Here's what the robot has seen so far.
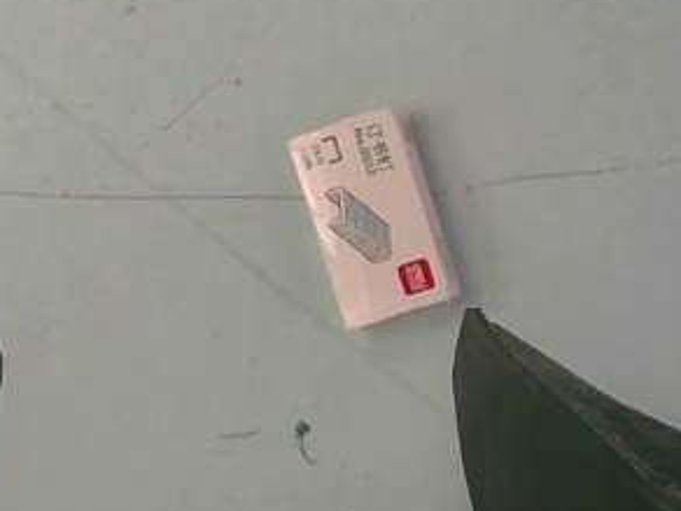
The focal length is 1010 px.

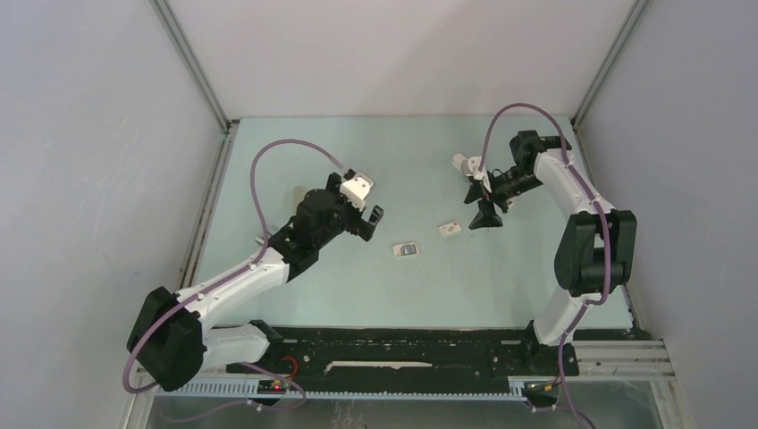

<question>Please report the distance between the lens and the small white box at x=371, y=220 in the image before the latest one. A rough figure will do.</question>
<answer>11 inches or so.</answer>
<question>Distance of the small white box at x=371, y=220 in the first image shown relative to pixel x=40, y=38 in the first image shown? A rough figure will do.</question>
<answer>Around 4 inches.</answer>
